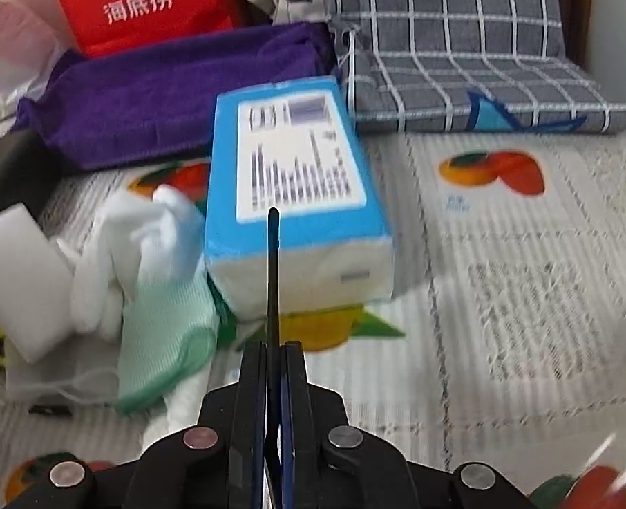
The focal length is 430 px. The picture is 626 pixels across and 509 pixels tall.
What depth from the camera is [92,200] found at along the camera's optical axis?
12.72 inches

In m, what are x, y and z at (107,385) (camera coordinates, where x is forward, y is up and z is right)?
(0.209, -0.074, -0.113)

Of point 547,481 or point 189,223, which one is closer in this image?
point 547,481

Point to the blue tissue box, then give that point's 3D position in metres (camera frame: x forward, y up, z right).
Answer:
(294, 202), at (0.208, 0.026, -0.009)

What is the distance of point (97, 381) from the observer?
8.28 inches

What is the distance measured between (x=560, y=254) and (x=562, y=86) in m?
0.186

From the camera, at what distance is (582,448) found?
0.531ft

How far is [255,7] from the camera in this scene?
0.487m

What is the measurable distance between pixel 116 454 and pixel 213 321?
8.9 cm

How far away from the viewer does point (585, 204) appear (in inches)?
10.44

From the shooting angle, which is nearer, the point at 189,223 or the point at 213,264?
the point at 213,264

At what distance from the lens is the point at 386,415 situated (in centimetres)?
19.1

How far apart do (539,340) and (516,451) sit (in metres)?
0.063

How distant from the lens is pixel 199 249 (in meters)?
0.248

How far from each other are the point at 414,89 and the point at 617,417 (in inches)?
11.19

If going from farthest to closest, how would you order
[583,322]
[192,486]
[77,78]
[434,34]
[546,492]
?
[77,78] → [434,34] → [583,322] → [546,492] → [192,486]

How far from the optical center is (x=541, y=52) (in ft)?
1.266

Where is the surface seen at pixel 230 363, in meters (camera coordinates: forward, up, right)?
(0.214, -0.057, -0.042)
